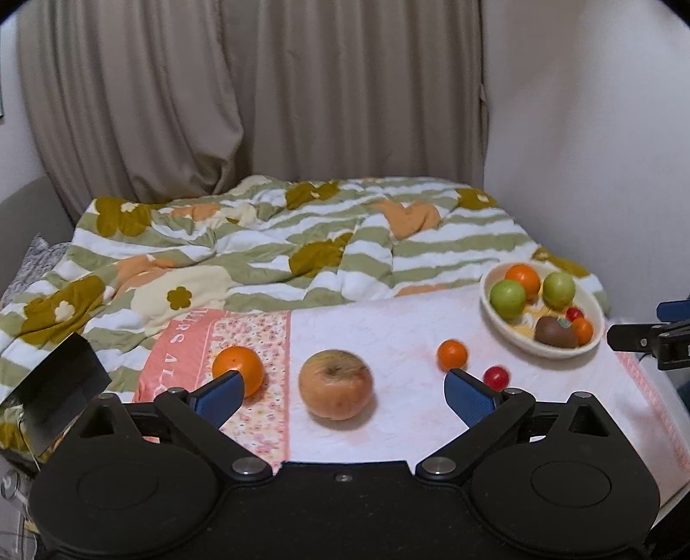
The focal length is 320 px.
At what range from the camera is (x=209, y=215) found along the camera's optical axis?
3.400 ft

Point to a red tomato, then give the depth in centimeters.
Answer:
(496, 378), 31.6 centimeters

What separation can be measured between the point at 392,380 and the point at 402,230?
0.682 meters

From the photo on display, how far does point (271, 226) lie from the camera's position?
1.040m

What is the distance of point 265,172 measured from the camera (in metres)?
1.374

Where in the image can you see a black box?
[61,388]

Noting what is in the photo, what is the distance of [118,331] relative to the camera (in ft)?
2.202

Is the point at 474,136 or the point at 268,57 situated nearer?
the point at 268,57

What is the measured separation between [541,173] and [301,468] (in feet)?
4.167

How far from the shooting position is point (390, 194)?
120.3 cm

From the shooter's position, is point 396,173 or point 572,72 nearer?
point 572,72

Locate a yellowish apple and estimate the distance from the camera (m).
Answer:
(335, 384), 0.280 m

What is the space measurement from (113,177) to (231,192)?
62.1 centimetres

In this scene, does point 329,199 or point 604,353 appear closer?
point 604,353

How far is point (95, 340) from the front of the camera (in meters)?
0.662

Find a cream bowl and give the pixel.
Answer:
(513,334)

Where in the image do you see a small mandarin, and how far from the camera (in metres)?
[452, 354], 0.340 metres

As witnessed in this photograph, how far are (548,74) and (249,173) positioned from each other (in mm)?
1314

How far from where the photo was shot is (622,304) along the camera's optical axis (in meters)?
0.695

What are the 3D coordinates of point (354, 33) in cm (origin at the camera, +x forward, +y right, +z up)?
(99.5, 3.7, 110.5)

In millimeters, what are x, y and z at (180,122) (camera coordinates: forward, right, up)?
(1046, -671, 728)

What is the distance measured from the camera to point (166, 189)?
1.223 metres
